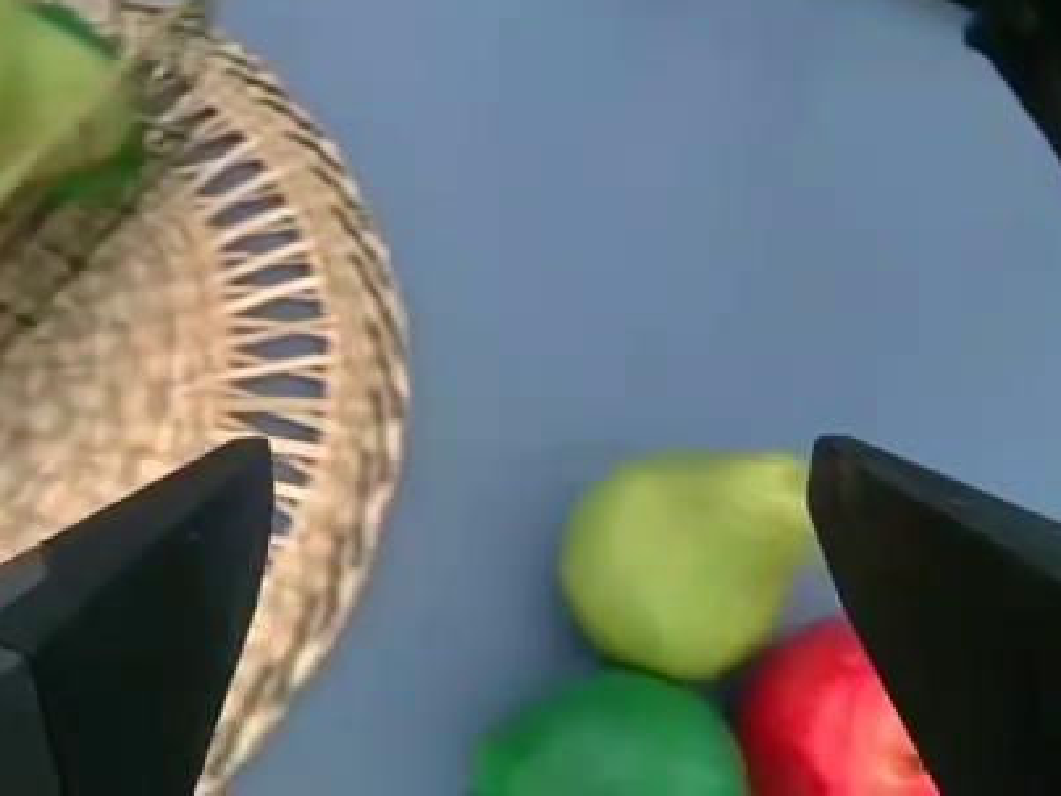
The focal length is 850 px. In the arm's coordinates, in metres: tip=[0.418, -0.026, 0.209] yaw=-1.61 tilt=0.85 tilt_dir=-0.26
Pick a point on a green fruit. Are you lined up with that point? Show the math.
Green fruit: pixel (623, 734)
Spot straight below the gripper: (350, 657)
Offset right in the image ≈ 0.075 m
Offset up in the image ≈ -0.025 m
Image right, in the arm's axes = (cos(yaw), sin(yaw)) = (cos(-1.61), sin(-1.61)) = (-0.039, -0.999)
Image up, in the arm's axes = (-sin(yaw), cos(yaw)) = (0.999, -0.039)
Move = offset right · image right + offset up · image up = 0.075 · (-0.039, -0.999) + (-0.025) · (0.999, -0.039) = (-0.028, -0.074) m
Target = tip + move = (0.418, -0.026) + (-0.028, -0.074) = (0.390, -0.100) m
Length of the move = √((-0.028)² + (-0.074)²) = 0.079 m
Lined up (within 0.02 m)? 0.079 ≥ 0.02, so no
